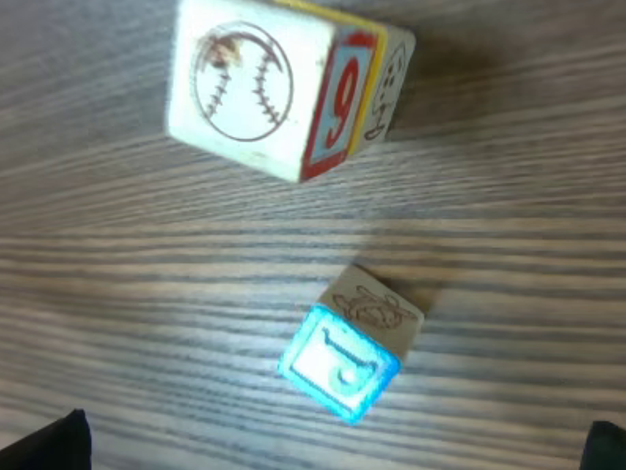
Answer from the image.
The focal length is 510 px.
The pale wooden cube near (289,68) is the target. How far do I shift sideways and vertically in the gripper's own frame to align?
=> In the gripper's own frame, pointing the fingers straight at the pale wooden cube near (289,68) calls for a shift of 0.8 cm left and 6.4 cm up.
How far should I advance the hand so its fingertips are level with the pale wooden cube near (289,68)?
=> To be level with the pale wooden cube near (289,68), the gripper must still advance 2.2 cm.
